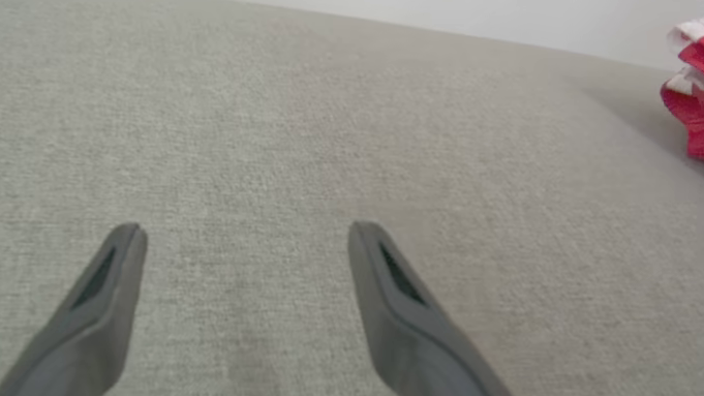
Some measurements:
Depth estimate for point (100,307), please. Measure in centimeters. No need to be exact. Just the number.

7

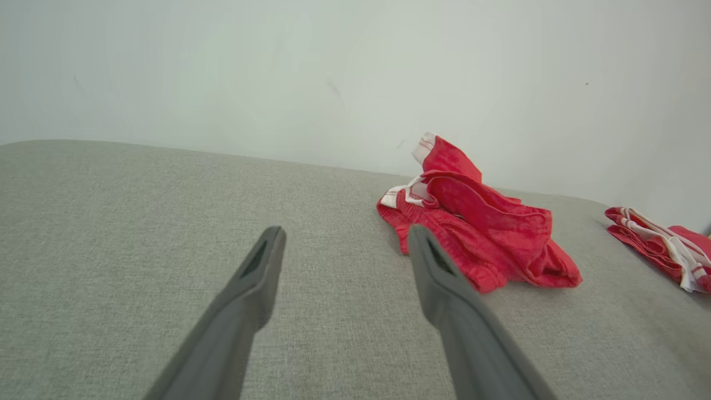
Depth estimate for point (443,315), please. Measure in centimeters. No need to be exact. Just the number.

8

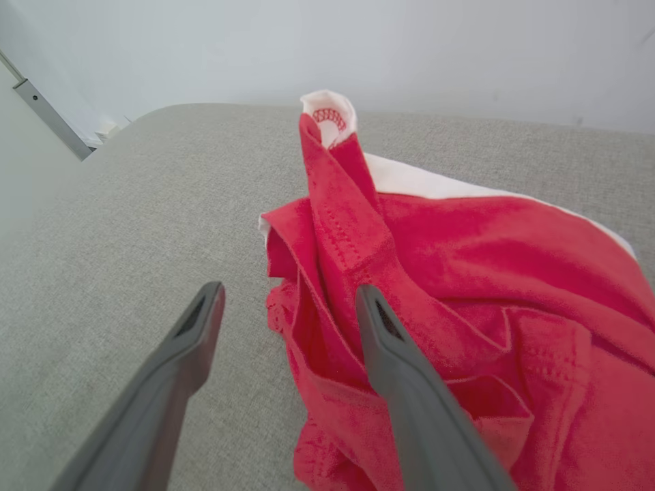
Depth estimate for point (114,436), please. Measure in centimeters. No need to be exact. Just the number.

6

